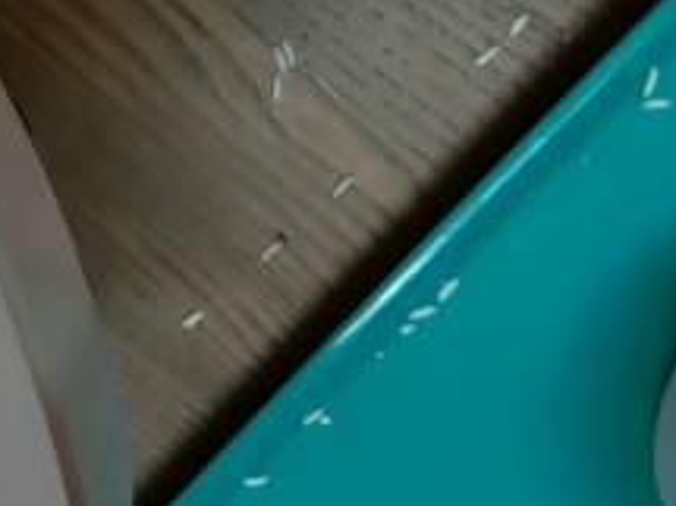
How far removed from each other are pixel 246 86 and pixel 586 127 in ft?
0.27

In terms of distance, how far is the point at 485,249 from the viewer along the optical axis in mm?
269

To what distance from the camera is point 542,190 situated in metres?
0.27

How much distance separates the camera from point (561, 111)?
0.25 m

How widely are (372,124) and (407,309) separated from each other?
0.05 m

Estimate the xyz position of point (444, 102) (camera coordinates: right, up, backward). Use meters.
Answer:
(0.024, 0.037, -0.260)

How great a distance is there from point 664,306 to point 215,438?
119 mm

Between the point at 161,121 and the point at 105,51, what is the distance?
22mm

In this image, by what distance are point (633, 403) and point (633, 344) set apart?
1.7 centimetres

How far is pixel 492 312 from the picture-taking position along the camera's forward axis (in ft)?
0.90

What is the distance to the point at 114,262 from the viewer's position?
255 millimetres

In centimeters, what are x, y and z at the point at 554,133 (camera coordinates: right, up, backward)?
(4.9, 2.8, -25.6)

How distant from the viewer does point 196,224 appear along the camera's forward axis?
0.841 feet

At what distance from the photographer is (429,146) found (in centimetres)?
26.3

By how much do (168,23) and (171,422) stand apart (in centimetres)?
10.4

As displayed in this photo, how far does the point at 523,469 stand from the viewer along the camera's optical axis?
289mm

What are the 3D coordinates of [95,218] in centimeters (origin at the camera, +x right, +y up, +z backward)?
(-6.1, 0.9, -25.1)

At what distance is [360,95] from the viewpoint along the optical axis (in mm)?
256
